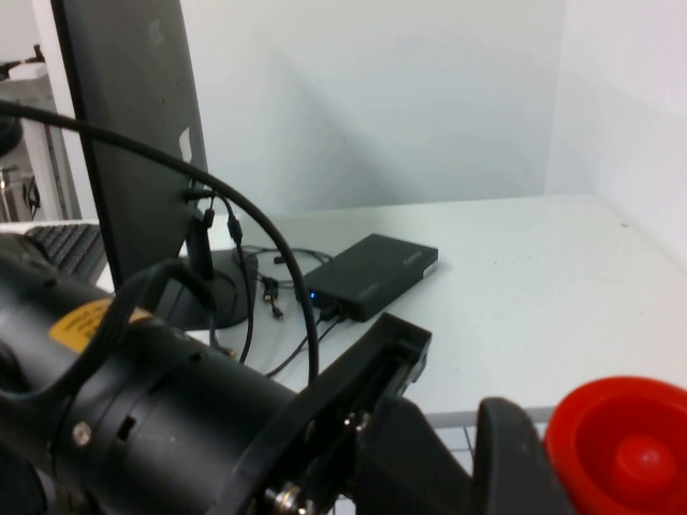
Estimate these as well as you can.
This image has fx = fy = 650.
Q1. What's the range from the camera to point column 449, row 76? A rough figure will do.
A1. 1182 millimeters.

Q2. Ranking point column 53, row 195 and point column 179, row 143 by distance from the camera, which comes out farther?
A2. Point column 53, row 195.

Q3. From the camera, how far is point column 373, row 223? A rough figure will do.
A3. 1111 millimeters.

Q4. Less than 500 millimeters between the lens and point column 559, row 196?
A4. No.

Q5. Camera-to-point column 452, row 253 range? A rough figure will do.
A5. 990 millimeters.

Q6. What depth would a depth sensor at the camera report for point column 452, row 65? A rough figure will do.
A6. 1173 millimeters.

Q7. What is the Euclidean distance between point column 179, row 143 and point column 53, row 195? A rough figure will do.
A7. 728 millimeters.

